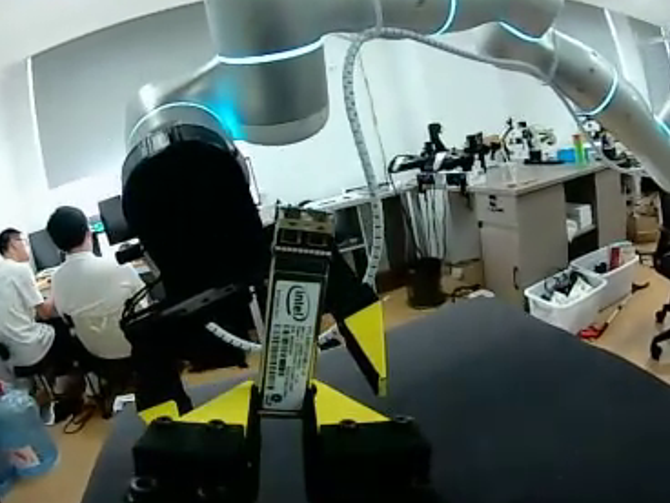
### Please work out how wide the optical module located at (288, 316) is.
That'd be about 1.5 cm.

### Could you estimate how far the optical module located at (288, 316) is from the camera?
Around 10.6 cm.

